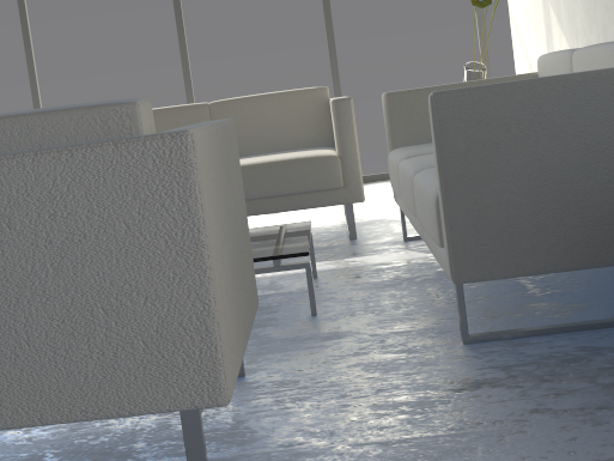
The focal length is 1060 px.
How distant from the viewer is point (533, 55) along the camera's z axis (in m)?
5.35

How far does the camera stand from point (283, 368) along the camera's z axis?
2495mm

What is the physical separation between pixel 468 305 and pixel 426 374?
656 millimetres

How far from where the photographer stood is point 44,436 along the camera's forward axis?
217 centimetres

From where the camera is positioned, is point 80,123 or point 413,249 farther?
point 413,249

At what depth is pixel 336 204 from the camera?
14.6 ft

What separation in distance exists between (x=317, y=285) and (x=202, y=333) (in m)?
1.86

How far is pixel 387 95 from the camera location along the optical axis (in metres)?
4.17

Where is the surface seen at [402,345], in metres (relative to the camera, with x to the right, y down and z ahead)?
(0.23, 0.27, 2.58)

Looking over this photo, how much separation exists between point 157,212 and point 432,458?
24.4 inches

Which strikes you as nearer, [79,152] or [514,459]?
[79,152]

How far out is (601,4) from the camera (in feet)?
13.1

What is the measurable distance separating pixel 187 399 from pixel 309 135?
11.2 ft

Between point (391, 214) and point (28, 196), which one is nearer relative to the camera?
point (28, 196)

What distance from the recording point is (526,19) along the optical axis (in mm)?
5406

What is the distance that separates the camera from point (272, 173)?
4.41 metres

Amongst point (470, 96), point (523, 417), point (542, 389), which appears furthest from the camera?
point (470, 96)

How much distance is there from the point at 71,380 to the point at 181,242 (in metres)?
0.28

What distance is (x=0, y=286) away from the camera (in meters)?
1.65

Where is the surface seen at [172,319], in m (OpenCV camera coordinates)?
(-0.21, 0.14, 1.65)

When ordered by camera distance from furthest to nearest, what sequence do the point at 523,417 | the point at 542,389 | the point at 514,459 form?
the point at 542,389 → the point at 523,417 → the point at 514,459

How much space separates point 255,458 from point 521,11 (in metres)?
4.09

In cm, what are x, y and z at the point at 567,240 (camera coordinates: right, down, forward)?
(58, 2, 243)
